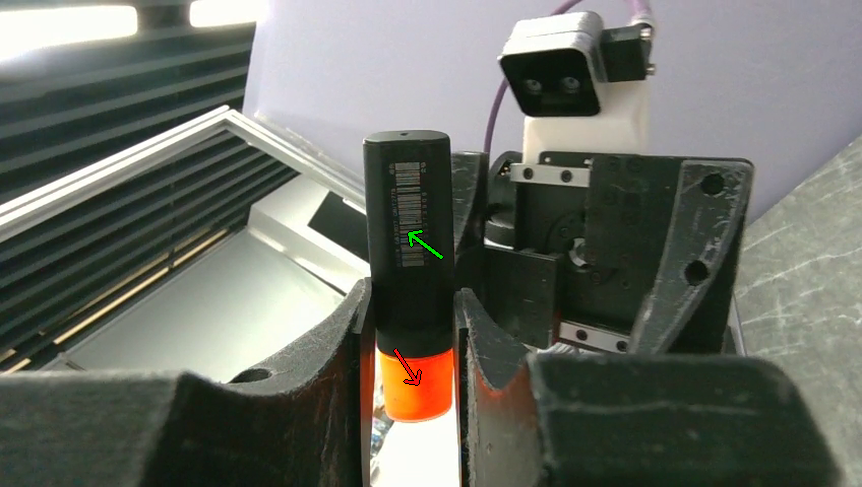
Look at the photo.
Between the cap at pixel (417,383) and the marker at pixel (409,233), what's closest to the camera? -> The marker.
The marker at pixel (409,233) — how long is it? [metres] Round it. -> 0.09 m.
